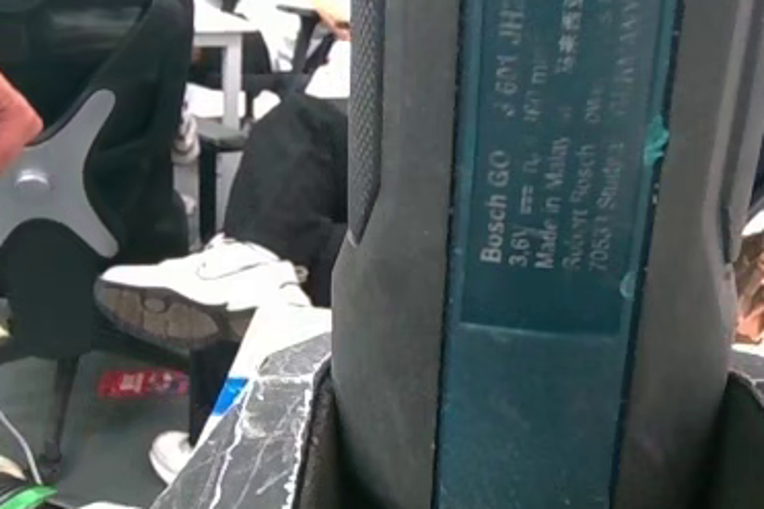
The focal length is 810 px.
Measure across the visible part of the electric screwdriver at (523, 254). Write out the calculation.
Actual size ≈ 3.2 cm
Opposite edges: (344, 247), (731, 263)
Apparent size = √((731 - 344)² + (263 - 247)²) = 387 px
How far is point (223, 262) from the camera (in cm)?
109.6
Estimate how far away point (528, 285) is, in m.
0.062
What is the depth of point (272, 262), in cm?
111.8
